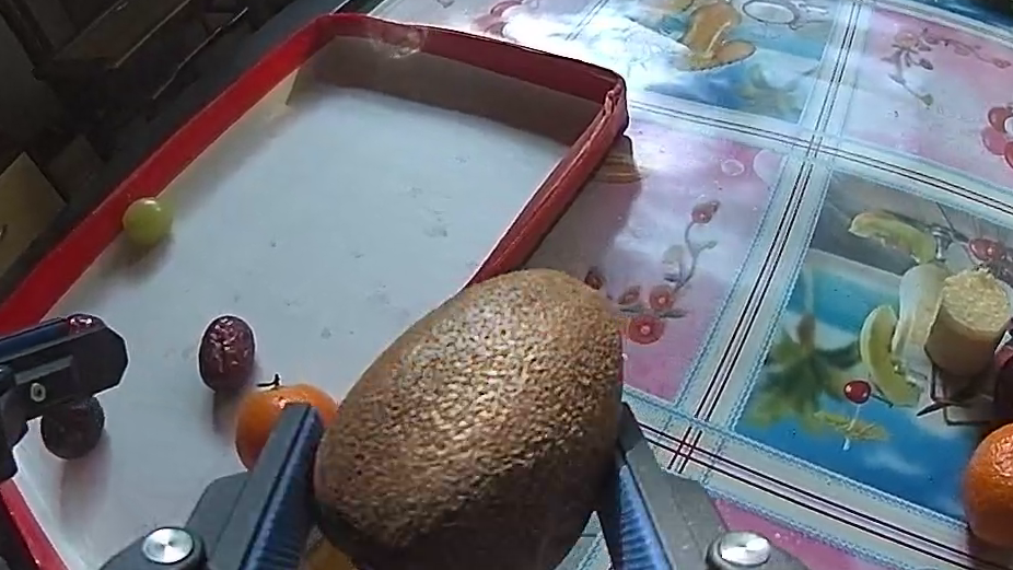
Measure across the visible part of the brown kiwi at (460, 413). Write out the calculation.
Real size ~ 4.3 cm
Edge pixels: (391, 346), (581, 532)
Size in the image = sqrt((581 - 391)**2 + (532 - 346)**2) = 266 px
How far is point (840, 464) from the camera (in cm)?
17.6
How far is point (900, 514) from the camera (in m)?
0.159
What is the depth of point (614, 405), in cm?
10.4
